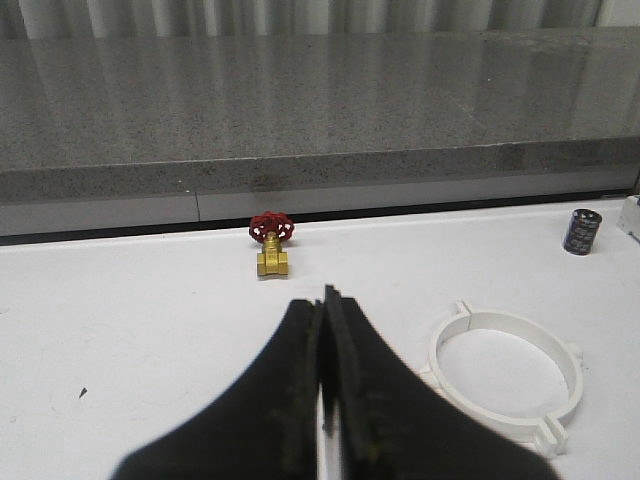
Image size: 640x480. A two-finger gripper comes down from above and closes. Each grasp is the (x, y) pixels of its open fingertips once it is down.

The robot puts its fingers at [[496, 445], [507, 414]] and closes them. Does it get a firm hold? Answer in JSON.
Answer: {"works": true}

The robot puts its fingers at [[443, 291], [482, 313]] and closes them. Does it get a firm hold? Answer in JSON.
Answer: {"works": false, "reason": "finger_hits_object"}

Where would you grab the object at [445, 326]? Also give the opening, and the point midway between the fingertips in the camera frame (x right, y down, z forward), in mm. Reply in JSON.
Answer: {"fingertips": [[550, 394], [592, 415]], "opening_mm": 32, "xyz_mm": [199, 149, 394]}

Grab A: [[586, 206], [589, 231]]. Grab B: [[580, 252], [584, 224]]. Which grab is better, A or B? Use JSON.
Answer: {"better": "B", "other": "finger_hits_object"}

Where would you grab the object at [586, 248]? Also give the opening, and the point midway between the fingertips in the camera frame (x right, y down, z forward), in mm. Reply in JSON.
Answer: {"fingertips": [[548, 225], [614, 245]], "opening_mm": 69, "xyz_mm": [296, 19, 562]}

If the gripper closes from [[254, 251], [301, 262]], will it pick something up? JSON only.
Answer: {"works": true}

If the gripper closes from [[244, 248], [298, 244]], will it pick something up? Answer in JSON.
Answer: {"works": true}

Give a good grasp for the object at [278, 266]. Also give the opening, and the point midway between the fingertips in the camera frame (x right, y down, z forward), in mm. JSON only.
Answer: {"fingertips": [[254, 254], [291, 253]], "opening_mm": 42, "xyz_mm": [-54, 41, 554]}

